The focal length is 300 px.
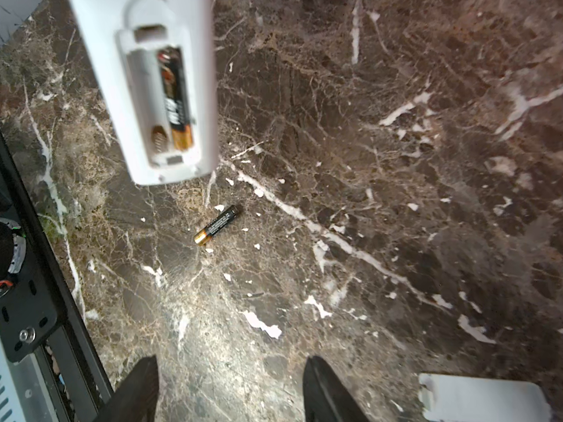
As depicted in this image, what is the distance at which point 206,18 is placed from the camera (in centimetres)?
10.4

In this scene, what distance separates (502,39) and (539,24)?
2.2 centimetres

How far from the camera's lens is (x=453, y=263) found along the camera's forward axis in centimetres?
21.9

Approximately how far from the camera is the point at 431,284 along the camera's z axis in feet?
0.72

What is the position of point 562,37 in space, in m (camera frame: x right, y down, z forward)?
(0.185, -0.111, 0.235)

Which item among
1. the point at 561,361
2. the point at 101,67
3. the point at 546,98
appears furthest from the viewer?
the point at 546,98

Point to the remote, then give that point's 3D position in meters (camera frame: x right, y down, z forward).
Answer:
(144,59), at (-0.054, -0.056, 0.106)

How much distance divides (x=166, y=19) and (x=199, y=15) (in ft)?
0.04

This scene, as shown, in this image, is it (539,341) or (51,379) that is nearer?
(539,341)

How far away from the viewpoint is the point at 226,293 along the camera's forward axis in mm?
236

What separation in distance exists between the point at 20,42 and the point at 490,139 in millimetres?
520

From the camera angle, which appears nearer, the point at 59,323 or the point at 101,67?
the point at 101,67

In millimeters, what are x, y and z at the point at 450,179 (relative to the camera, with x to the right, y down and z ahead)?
(114, -21, 229)

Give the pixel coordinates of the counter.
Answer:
(449, 159)

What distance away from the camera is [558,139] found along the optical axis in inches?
8.84

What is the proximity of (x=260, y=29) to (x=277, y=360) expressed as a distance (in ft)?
0.88

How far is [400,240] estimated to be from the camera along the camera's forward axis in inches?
8.89

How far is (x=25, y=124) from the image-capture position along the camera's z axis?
0.996ft

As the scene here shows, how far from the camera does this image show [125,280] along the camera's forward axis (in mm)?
250
